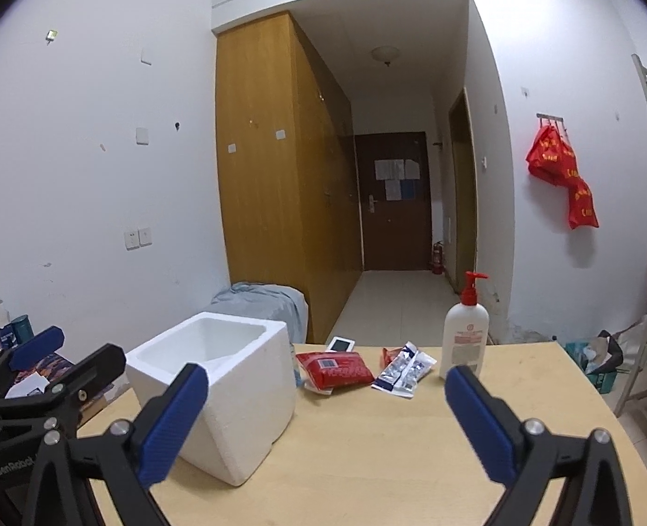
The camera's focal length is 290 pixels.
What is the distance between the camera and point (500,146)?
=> Point (500,146) sits 140.8 cm from the camera.
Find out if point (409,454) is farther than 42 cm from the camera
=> No
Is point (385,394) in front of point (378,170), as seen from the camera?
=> Yes
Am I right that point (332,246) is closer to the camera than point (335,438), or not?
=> No
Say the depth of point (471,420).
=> In camera coordinates, point (471,420) has a depth of 7.7 cm.
